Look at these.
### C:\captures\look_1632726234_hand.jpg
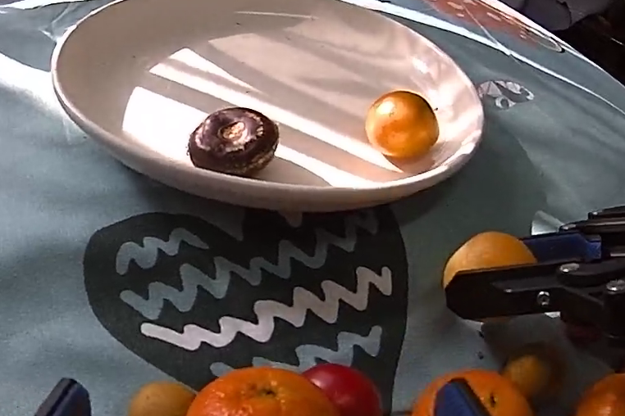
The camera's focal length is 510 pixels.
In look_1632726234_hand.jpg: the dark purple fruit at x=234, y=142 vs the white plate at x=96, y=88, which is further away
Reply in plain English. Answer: The white plate, by depth.
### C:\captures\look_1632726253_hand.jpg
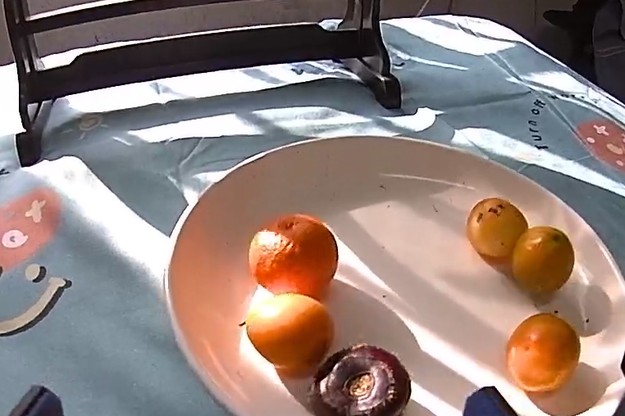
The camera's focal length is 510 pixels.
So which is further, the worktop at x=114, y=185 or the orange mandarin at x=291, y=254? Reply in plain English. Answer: Looks like the worktop.
